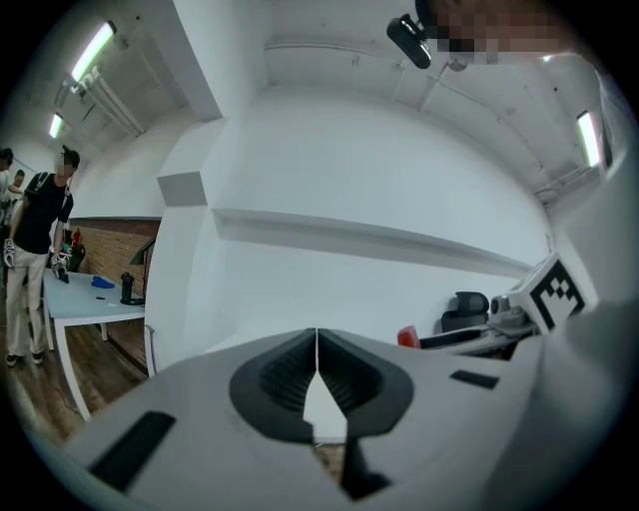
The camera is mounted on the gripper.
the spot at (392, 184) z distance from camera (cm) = 86.8
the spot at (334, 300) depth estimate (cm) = 87.8
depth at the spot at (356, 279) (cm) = 90.7
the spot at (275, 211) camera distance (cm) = 79.8
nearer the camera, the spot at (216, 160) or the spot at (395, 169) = spot at (216, 160)
